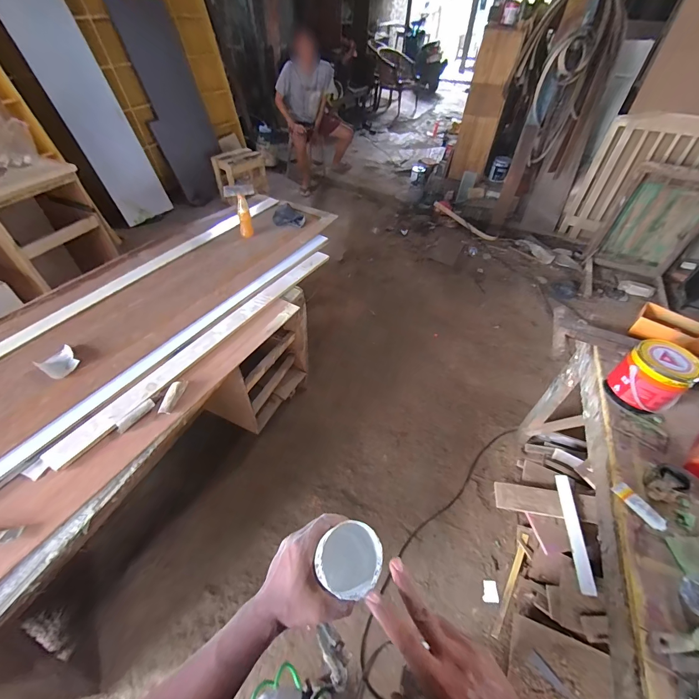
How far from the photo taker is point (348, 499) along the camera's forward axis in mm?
1524

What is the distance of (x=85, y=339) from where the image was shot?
3.414 ft

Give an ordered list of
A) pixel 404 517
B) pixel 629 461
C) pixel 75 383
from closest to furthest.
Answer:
pixel 629 461 < pixel 75 383 < pixel 404 517

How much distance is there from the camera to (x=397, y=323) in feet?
7.698

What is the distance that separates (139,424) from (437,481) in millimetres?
1240

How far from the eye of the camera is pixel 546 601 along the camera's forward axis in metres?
1.182

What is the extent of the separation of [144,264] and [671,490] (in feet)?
5.850

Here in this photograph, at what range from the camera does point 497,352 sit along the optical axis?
2152 mm

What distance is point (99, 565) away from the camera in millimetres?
1245

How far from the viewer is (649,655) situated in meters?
0.578

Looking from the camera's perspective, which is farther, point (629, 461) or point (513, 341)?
point (513, 341)

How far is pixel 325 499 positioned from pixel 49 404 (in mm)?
1110

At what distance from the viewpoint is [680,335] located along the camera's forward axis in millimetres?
1075

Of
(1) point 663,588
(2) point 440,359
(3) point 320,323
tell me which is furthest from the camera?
(3) point 320,323

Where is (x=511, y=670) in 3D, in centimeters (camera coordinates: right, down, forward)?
(52.3, 103.9, 106.3)

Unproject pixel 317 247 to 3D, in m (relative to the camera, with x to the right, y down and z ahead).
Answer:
(-0.150, -0.483, 1.551)

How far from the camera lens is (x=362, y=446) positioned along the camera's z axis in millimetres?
1727

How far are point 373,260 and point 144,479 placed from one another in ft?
7.144

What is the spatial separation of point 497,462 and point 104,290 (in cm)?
183.9

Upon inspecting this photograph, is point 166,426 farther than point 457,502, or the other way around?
point 457,502

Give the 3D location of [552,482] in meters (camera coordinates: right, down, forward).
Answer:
(0.867, 0.567, 1.402)

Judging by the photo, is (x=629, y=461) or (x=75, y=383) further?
(x=75, y=383)

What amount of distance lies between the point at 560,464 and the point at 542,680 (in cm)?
78.2
